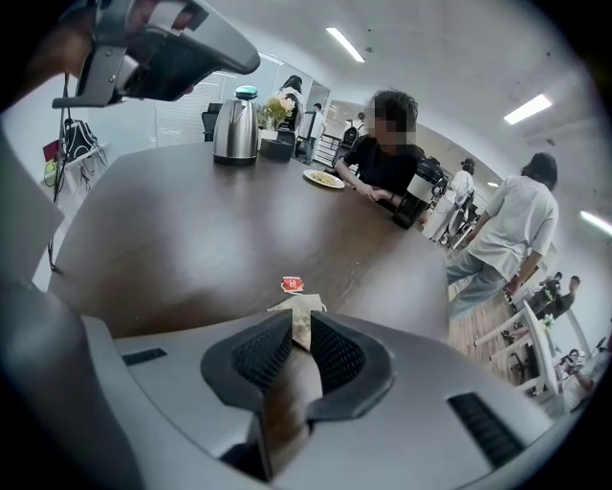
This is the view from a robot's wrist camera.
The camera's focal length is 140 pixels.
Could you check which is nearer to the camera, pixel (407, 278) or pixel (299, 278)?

pixel (299, 278)

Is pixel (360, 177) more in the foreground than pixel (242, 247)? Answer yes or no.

no

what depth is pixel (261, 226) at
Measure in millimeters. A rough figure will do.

231

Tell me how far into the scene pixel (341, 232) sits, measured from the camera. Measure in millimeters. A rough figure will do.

280

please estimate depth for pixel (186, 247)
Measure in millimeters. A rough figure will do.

161

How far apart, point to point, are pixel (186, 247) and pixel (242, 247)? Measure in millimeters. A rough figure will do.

76

